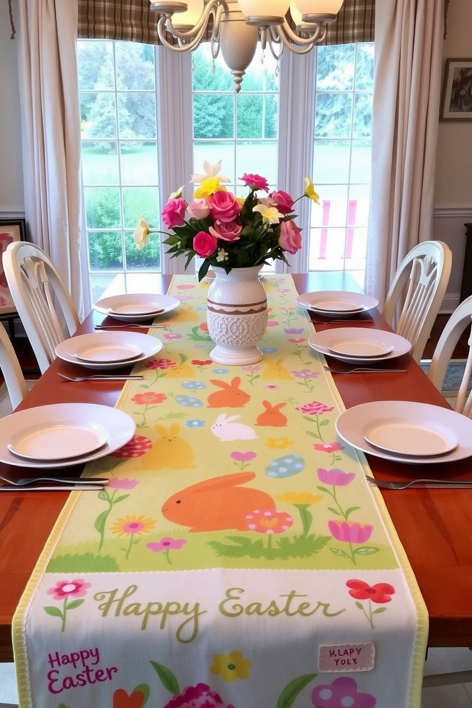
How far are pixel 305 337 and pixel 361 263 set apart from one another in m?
2.71

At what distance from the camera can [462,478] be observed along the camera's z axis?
47.8 inches

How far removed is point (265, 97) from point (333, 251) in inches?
41.8

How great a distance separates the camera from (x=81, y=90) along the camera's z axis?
4074mm

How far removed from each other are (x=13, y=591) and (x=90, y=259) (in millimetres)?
3684

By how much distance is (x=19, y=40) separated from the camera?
3736 millimetres

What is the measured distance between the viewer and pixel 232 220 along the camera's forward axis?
1.60 m

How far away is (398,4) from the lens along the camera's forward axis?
12.5 feet

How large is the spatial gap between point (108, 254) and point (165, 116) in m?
0.93

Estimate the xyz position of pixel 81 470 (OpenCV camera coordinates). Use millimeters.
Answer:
(-281, 212, 1248)

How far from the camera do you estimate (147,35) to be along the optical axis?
381 cm

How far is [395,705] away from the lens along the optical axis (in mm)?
912

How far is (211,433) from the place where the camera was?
140cm

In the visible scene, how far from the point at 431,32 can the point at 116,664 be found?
392cm

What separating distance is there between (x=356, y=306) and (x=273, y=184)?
7.39 feet

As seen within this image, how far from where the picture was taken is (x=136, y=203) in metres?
4.30

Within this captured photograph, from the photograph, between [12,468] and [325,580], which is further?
[12,468]

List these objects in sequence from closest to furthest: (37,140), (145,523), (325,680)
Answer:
(325,680) < (145,523) < (37,140)

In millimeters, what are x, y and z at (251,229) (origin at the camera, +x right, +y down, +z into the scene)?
(37, -296, 1628)

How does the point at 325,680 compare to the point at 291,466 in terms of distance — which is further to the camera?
the point at 291,466

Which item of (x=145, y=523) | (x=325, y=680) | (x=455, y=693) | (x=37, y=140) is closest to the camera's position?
(x=325, y=680)

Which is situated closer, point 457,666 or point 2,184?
point 457,666

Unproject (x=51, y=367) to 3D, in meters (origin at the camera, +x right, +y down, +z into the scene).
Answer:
(-0.47, 0.03, 1.75)
